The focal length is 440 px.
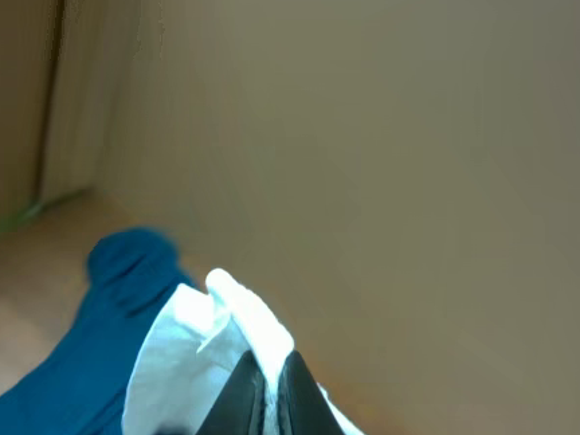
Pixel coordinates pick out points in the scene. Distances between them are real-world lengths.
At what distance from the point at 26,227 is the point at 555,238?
780 millimetres

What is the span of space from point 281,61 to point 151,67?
0.23m

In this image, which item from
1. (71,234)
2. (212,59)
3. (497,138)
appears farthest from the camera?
(71,234)

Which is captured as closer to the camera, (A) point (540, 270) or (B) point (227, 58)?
(A) point (540, 270)

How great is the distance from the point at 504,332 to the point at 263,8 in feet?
1.73

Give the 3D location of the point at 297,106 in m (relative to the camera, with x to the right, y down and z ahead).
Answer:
(0.009, -0.150, 0.591)

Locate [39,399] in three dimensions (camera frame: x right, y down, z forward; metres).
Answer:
(-0.308, 0.223, 0.521)

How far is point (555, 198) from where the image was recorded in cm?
48.9

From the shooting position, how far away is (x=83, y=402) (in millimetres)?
538

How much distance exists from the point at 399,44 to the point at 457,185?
18.0 centimetres

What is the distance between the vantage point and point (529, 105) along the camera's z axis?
46.3cm

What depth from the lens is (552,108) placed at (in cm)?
45.5

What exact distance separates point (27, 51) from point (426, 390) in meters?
0.77

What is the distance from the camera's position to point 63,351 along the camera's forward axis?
57.1 centimetres

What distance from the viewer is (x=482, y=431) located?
0.67 m

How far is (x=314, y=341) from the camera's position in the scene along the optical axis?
2.497ft

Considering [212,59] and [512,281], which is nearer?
[512,281]

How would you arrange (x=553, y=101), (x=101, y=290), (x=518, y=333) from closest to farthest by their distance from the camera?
1. (x=553, y=101)
2. (x=518, y=333)
3. (x=101, y=290)

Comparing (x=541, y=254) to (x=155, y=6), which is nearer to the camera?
(x=541, y=254)

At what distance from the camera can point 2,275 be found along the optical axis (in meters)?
0.64

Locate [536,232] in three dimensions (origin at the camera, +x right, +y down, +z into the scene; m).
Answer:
(0.286, 0.018, 0.513)

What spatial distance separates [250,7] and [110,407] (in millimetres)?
548

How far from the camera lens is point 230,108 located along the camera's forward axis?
640mm
